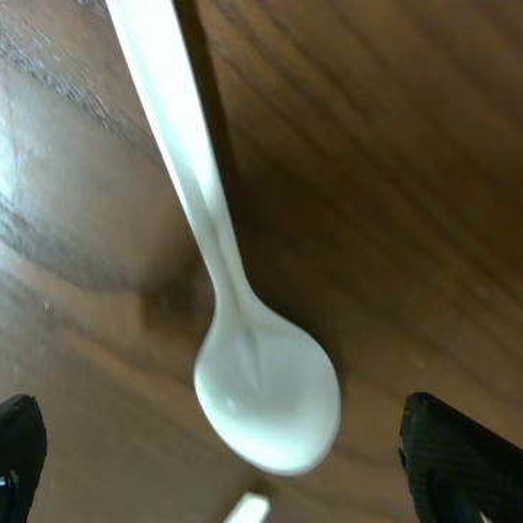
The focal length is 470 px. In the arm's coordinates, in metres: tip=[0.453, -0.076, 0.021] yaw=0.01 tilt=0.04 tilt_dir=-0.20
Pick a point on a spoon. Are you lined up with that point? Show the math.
Spoon: pixel (268, 391)
Where the gripper would land: (208, 335)
Offset right in the picture ≈ 0.017 m
Offset up in the picture ≈ -0.019 m
Picture right, in the arm's axes = (cos(yaw), sin(yaw)) = (cos(0.01), sin(0.01)) = (1.000, 0.010)
Picture up, in the arm's axes = (-sin(yaw), cos(yaw)) = (-0.010, 1.000)
Move = offset right × picture right + offset up × picture up = 0.017 × (1.000, 0.010) + (-0.019) × (-0.010, 1.000) = (0.017, -0.019) m
New position = tip + move = (0.453, -0.076) + (0.017, -0.019) = (0.470, -0.095) m
Length of the move = √(0.017² + (-0.019)²) = 0.025 m
Lined up (within 0.02 m)? 0.025 ≥ 0.02, so no
